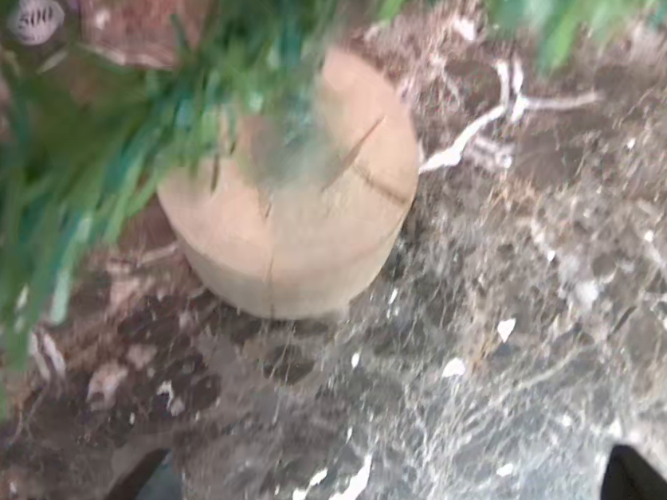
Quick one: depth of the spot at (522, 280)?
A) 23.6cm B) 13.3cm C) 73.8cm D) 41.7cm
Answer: A)
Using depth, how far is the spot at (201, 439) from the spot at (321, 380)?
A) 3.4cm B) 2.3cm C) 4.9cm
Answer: C)
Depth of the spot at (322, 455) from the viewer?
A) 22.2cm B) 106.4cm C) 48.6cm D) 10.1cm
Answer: A)
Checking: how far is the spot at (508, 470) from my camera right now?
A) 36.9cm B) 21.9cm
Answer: B)
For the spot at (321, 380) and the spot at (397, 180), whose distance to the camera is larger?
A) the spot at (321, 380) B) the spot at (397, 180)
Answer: A)
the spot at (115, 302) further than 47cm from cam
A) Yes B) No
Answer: B)
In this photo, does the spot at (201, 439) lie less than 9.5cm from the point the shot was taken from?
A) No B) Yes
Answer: A)
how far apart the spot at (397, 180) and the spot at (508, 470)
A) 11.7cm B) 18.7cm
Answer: A)
